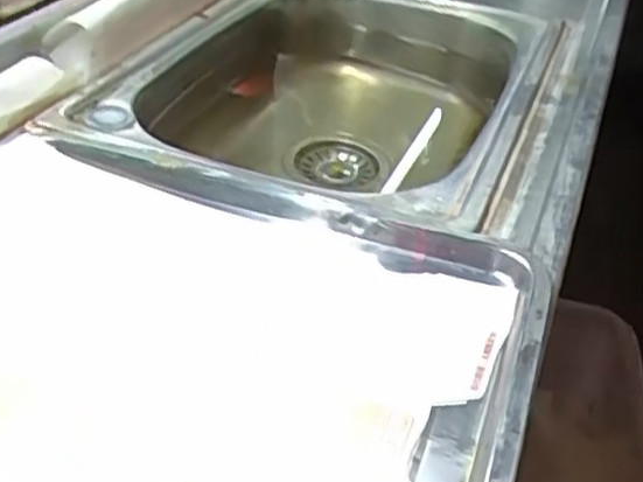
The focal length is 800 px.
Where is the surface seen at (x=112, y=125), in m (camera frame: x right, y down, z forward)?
(-0.165, -0.091, 0.628)

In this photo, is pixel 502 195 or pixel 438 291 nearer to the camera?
pixel 438 291

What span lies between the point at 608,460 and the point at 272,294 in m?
0.719

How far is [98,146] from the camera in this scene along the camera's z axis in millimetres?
575

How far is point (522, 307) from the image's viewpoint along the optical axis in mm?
449

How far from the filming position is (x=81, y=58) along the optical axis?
27.70 inches

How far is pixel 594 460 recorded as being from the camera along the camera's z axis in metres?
1.073

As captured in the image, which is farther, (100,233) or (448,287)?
(100,233)

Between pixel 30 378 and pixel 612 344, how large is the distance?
2.869ft

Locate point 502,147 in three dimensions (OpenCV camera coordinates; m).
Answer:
(0.145, -0.075, 0.642)

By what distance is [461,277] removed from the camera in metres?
0.491

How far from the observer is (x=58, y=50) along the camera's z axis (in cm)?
71.4

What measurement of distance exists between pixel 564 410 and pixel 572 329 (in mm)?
142

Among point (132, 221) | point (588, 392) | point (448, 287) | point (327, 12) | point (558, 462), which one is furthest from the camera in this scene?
point (588, 392)

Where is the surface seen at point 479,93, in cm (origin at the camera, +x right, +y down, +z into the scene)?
(18.1, -16.9, 92.0)

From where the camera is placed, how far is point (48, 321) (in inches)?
23.67

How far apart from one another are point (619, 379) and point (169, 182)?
87.8cm

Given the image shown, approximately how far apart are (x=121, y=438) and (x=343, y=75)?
0.480 m

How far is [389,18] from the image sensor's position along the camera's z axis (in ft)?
3.174

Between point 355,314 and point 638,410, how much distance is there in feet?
2.628

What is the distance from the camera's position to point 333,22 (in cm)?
98.0

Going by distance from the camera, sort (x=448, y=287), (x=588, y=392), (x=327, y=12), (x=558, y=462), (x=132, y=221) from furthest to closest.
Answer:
(x=588, y=392) → (x=558, y=462) → (x=327, y=12) → (x=132, y=221) → (x=448, y=287)
